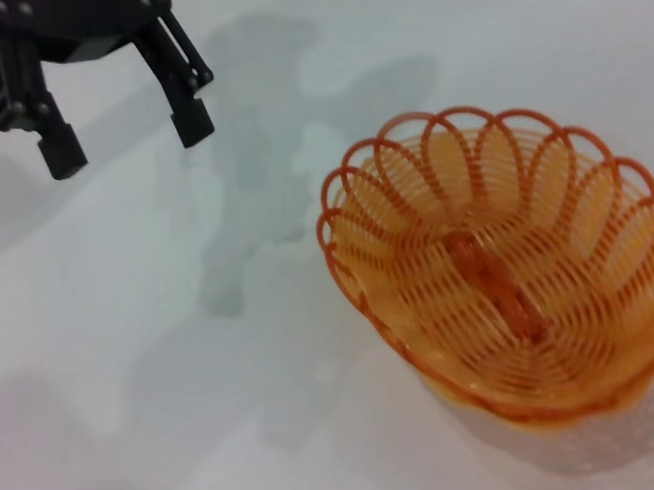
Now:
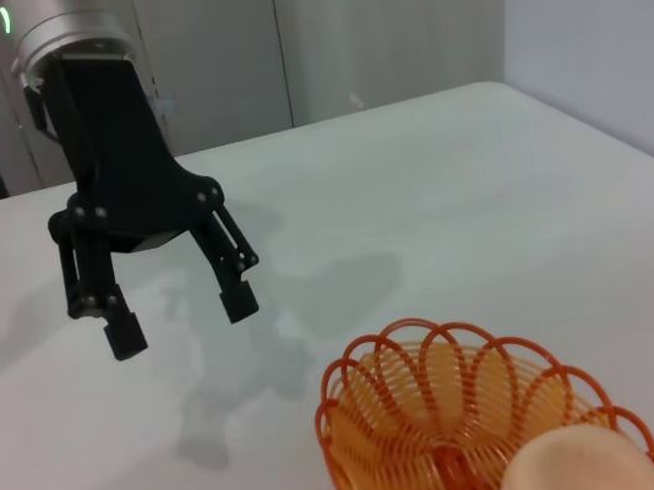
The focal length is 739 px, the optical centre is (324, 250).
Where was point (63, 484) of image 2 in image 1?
[109, 330]
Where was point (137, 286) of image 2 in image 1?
[140, 137]
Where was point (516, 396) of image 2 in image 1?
[521, 168]
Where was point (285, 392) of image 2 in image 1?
[301, 213]
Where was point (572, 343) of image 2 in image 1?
[583, 110]
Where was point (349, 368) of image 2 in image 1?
[350, 175]
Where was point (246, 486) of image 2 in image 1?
[277, 303]
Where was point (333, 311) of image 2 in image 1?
[338, 128]
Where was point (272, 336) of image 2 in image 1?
[281, 163]
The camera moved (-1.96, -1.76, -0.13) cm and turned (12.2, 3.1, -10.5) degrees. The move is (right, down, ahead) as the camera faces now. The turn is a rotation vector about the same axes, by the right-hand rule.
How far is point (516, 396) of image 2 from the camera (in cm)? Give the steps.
Same point in image 1: (521, 168)
Lens distortion: small
Without the rotation = (521, 168) rotated by (-12.2, -3.1, 10.5) degrees = (477, 359)
Shift in x = 477 - 516 = -39 px
Pixels from centre = 477 - 324 = 153 px
Depth = (focal length * move right - pixels from centre * move ahead) / shift = (739 * (-1.96) - 153 * (-0.13)) / (-39) = (-1448.44 - (-19.89)) / (-39) = -1428.55 / (-39) = 36.6 cm
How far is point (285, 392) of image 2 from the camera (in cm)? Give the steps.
Same point in image 1: (301, 213)
Lens distortion: small
Without the rotation = (301, 213) rotated by (-12.2, -3.1, 10.5) degrees = (253, 363)
Shift in x = 253 - 285 = -32 px
Pixels from centre = 253 - 324 = -71 px
Depth = (focal length * move right - pixels from centre * move ahead) / shift = (739 * (-1.96) - (-71) * (-0.13)) / (-32) = (-1448.44 - 9.23) / (-32) = -1457.67 / (-32) = 45.6 cm
